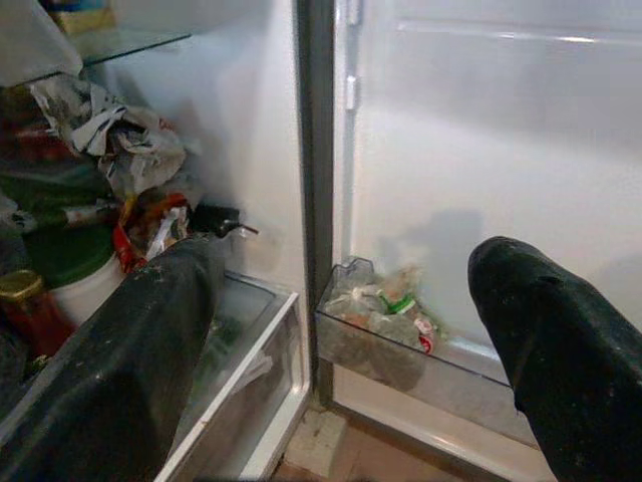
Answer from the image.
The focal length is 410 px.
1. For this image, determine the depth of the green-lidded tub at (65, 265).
45.4 cm
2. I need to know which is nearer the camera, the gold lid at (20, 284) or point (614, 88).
Point (614, 88)
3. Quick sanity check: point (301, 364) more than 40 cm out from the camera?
Yes
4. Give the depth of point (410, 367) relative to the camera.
47.4 cm
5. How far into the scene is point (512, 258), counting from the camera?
8.9 cm
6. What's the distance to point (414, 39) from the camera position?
38.4 cm
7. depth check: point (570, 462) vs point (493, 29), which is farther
Point (493, 29)
